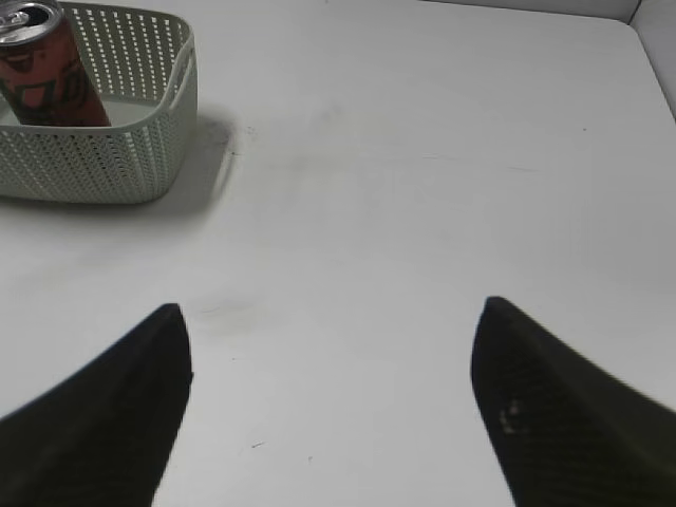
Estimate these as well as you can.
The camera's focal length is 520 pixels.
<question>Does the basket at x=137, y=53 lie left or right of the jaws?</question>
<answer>left</answer>
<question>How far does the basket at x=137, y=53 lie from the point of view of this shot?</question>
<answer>about 17.4 inches</answer>
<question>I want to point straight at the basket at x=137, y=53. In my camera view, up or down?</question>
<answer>up</answer>
